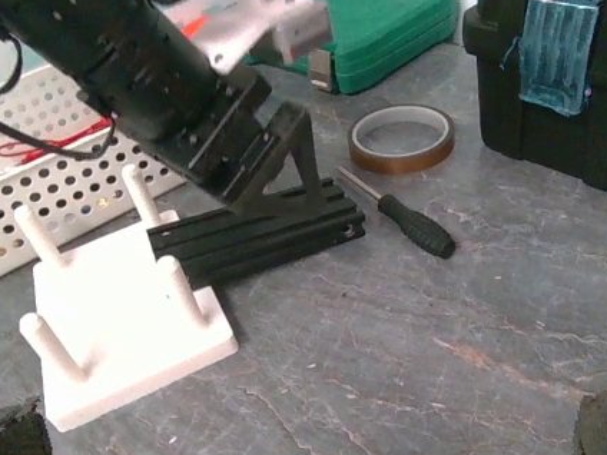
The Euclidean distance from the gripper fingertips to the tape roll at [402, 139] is 17.1 inches.
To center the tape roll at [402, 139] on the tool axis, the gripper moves 3.6 inches right and 3.0 inches down.
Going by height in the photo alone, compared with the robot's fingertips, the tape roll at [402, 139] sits higher.
